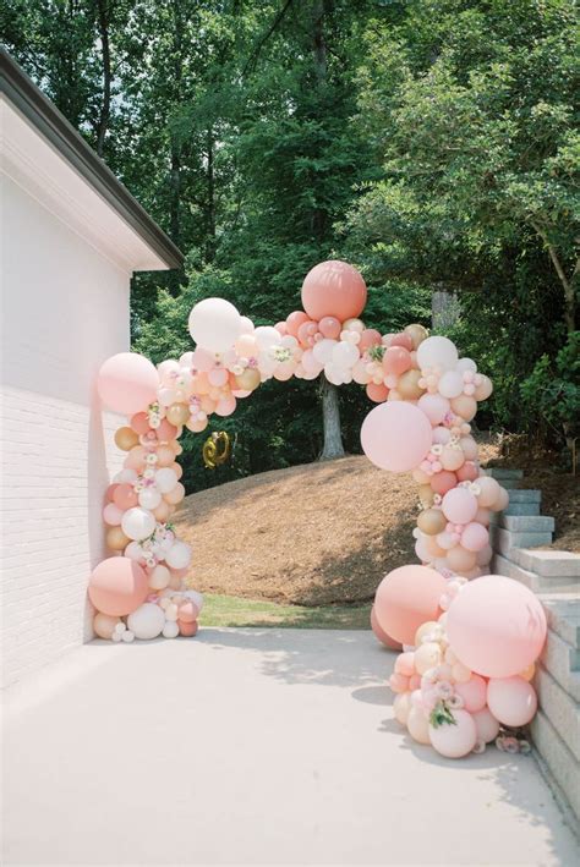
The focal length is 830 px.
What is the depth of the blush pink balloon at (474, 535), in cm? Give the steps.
Opposite edges: (474, 521), (474, 553)
Actual size ~ 24.6 cm
Apparent size = 553 - 521 = 32 px
Distance = focal length * actual size / apparent size = 830 * 24.6 / 32 = 638.1 cm
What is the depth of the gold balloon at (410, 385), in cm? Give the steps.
Opposite edges: (411, 369), (411, 401)
Actual size ~ 26.8 cm
Apparent size = 401 - 369 = 32 px
Distance = focal length * actual size / apparent size = 830 * 26.8 / 32 = 695.1 cm
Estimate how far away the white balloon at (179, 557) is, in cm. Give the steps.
Opposite edges: (177, 540), (177, 570)
Actual size ~ 26.3 cm
Apparent size = 570 - 540 = 30 px
Distance = focal length * actual size / apparent size = 830 * 26.3 / 30 = 727.6 cm
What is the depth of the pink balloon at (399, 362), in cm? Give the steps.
Opposite edges: (397, 346), (397, 378)
Actual size ~ 27.0 cm
Apparent size = 378 - 346 = 32 px
Distance = focal length * actual size / apparent size = 830 * 27.0 / 32 = 700.3 cm
